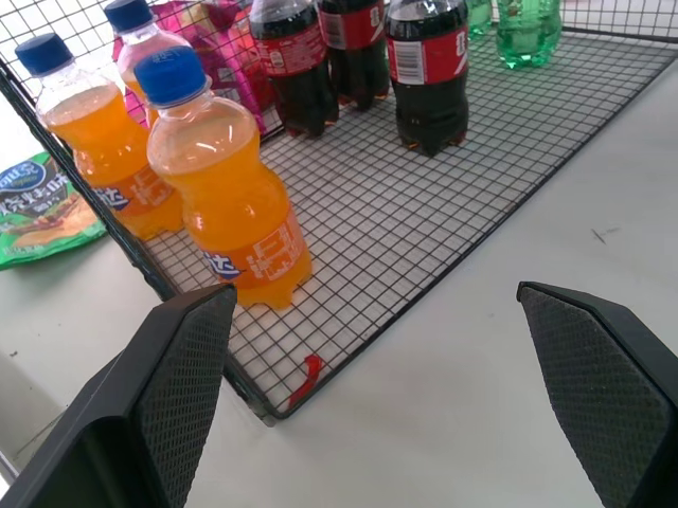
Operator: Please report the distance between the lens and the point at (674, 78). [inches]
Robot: 13.9 in
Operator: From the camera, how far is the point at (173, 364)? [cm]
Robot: 6.9 cm
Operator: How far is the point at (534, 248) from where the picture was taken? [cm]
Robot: 26.0 cm
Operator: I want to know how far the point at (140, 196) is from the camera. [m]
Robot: 0.326 m
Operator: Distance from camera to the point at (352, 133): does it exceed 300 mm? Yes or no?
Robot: yes
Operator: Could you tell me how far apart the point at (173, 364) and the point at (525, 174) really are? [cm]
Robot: 30.6 cm
